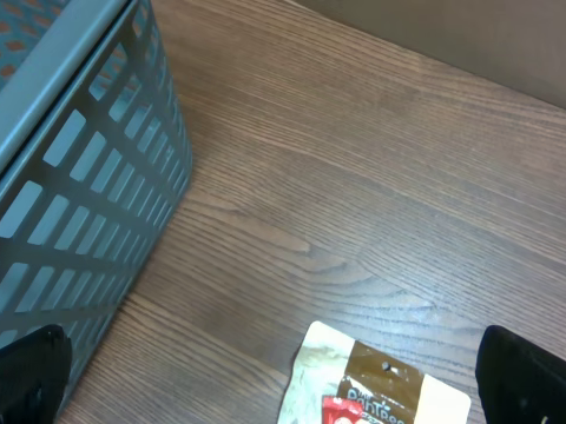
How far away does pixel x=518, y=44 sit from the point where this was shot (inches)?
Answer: 15.0 inches
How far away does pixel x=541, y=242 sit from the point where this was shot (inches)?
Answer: 15.4 inches
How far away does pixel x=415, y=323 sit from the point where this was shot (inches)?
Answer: 14.7 inches
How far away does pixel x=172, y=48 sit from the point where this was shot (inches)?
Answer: 17.6 inches
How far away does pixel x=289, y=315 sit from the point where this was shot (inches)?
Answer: 14.7 inches
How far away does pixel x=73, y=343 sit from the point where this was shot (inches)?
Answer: 3.4 inches
